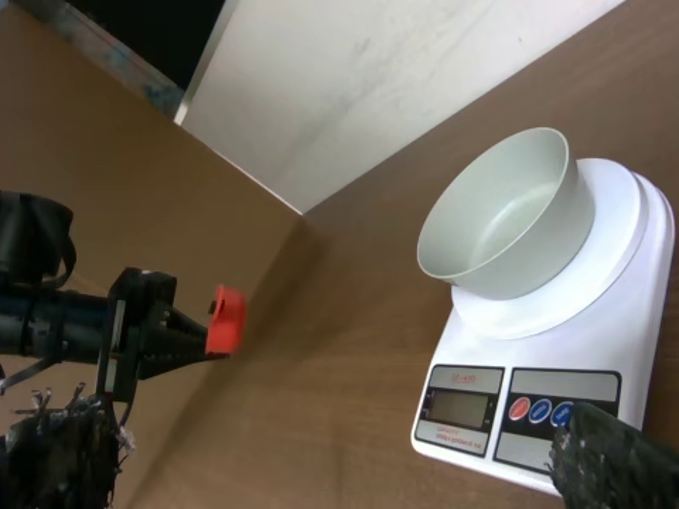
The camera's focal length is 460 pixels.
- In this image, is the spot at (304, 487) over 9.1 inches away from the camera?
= yes
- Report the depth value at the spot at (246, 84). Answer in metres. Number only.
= 0.884
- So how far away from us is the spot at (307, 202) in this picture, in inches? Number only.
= 44.3
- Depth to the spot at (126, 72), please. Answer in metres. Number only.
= 1.059
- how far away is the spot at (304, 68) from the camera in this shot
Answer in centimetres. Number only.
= 78.5
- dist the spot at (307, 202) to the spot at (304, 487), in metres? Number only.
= 0.782
